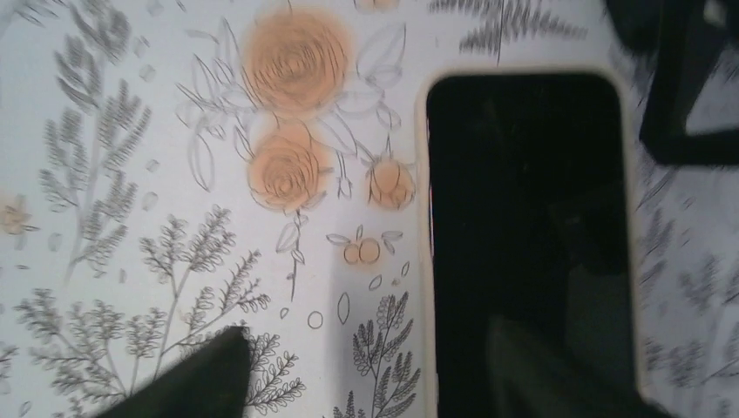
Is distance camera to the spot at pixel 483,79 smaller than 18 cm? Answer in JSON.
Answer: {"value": true}
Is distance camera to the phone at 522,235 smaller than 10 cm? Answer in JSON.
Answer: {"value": false}
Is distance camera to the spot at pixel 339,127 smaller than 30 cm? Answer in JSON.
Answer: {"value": true}
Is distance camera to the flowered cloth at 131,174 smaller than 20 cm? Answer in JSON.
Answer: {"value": true}
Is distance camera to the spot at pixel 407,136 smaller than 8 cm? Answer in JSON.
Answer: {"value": false}
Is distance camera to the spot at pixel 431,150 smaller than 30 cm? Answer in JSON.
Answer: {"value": true}
